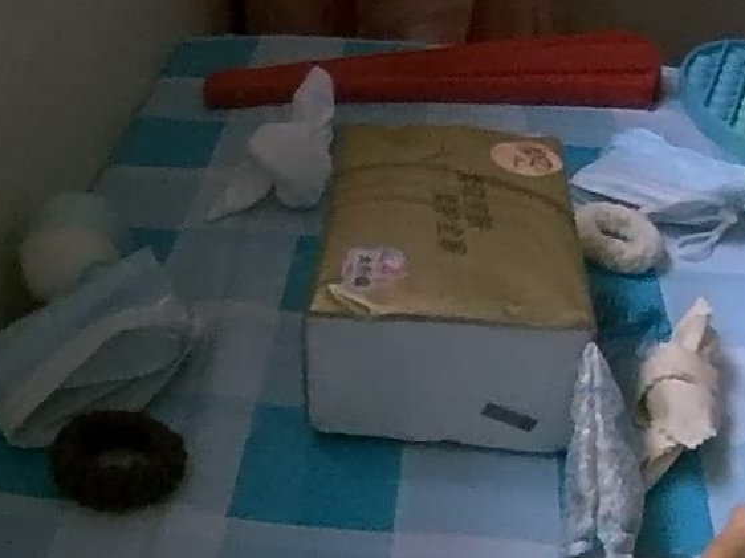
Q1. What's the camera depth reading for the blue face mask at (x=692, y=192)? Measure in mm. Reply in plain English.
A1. Depth: 423 millimetres.

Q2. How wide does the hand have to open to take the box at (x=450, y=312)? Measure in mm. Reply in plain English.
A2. About 89 millimetres, judging by the image.

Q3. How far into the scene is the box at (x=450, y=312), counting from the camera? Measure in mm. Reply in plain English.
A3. Depth: 306 millimetres.

